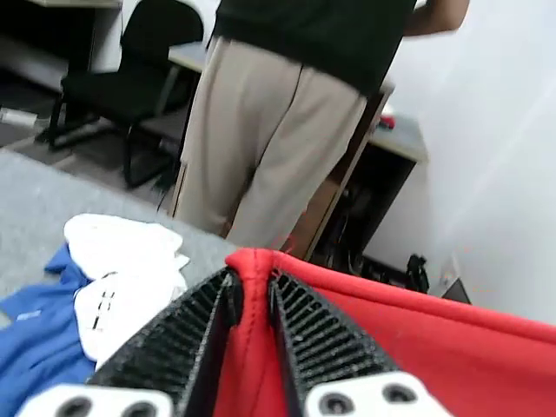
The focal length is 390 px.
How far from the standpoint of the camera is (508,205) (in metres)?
1.287

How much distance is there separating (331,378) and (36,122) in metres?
2.426

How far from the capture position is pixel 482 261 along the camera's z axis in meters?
1.327

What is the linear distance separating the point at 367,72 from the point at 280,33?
178 millimetres

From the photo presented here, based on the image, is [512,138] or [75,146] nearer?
[512,138]

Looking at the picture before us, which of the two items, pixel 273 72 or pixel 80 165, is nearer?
pixel 273 72

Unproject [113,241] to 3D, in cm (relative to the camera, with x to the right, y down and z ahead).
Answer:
(-22.2, 5.3, 57.1)

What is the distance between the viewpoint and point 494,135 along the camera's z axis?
135.7cm

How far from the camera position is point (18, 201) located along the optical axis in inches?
24.82

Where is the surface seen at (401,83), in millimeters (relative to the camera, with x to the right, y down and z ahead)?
(515, -461, 1525)

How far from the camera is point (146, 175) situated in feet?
6.485

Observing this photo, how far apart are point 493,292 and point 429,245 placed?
39.6 cm

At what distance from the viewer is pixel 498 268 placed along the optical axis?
4.041 ft

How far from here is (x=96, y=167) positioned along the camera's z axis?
195.1 centimetres

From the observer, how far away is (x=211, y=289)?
115mm

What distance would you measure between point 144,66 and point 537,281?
1.923 meters

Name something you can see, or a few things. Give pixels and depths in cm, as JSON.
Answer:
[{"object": "blue shirt", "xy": [35, 348], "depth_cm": 41.9}]
